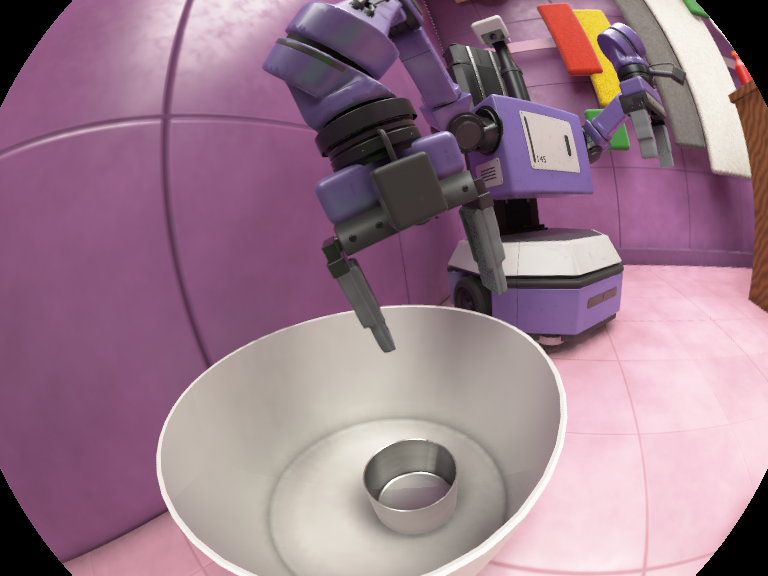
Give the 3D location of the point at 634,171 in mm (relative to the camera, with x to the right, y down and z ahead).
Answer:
(1424, -662, 838)

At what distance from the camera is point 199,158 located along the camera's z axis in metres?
0.267

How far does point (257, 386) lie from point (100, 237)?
0.285 meters

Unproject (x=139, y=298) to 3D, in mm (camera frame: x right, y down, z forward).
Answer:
(-304, 13, 214)

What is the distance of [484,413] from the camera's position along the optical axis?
0.922 feet

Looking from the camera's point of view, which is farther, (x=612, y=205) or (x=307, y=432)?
(x=612, y=205)

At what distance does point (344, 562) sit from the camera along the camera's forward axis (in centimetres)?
15.8

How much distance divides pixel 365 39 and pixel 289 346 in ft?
1.120

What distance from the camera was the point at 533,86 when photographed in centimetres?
101.1

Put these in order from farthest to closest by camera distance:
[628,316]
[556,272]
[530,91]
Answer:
[530,91], [628,316], [556,272]

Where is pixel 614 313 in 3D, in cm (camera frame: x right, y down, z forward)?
(57.8, 6.4, 45.5)

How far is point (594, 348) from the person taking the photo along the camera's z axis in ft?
1.454

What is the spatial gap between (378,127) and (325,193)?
0.049 m

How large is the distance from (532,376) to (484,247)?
11.9 cm

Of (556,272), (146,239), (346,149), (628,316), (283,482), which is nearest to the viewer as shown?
(346,149)

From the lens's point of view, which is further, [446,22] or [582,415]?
[446,22]

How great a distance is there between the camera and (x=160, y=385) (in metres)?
0.228

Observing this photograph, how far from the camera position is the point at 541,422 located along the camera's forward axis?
0.152m

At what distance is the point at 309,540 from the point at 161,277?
1.219 ft

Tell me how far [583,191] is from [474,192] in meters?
0.625

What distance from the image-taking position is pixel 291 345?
0.329m

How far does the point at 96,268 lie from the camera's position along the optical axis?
0.162 m

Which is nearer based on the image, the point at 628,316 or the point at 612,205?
the point at 628,316
